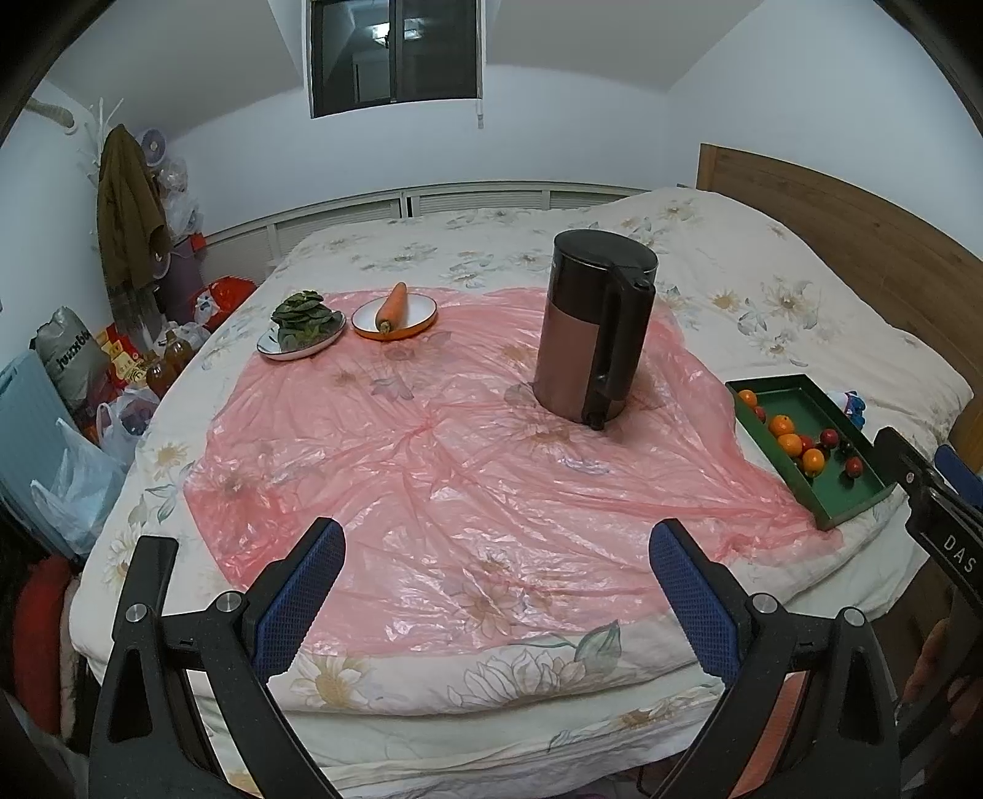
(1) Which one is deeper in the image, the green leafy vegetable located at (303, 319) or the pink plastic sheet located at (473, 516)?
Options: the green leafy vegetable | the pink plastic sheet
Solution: the green leafy vegetable
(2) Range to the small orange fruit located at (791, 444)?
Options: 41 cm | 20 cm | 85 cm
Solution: 41 cm
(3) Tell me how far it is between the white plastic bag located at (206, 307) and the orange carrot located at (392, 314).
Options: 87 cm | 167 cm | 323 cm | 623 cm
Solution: 167 cm
